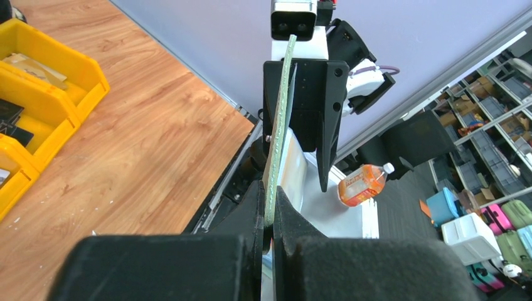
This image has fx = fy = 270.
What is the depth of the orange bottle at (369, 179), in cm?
89.3
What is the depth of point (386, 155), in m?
2.564
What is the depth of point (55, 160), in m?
0.463
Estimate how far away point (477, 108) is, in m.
4.605
